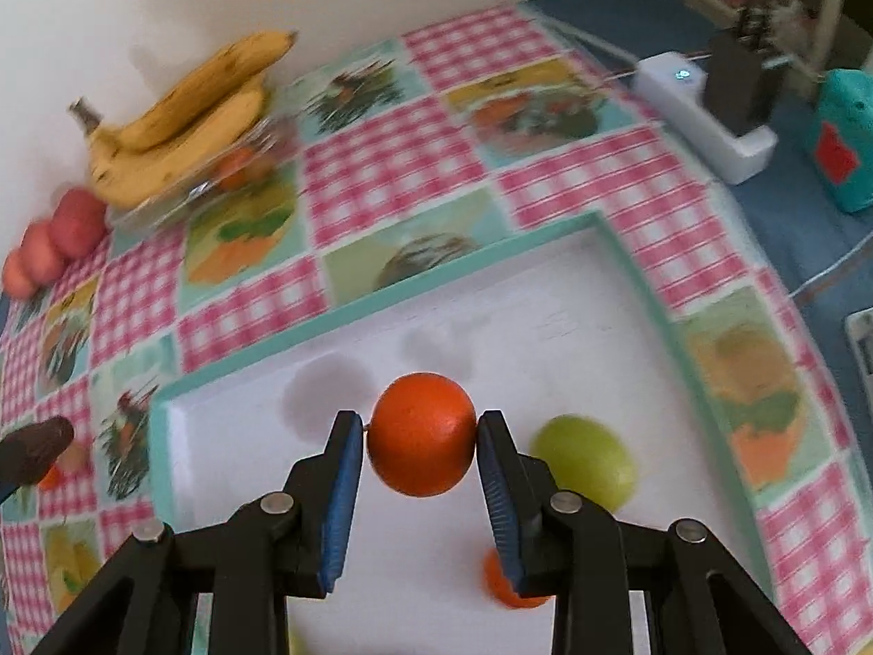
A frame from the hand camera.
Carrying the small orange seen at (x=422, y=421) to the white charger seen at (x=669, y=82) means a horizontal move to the right in the frame.
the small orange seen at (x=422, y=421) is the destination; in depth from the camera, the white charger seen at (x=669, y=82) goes closer
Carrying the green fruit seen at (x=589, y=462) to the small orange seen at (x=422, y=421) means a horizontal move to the left in the frame.
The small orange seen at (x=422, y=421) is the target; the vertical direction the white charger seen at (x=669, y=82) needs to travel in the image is down.
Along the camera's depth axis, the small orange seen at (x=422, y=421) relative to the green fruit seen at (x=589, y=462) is closer.
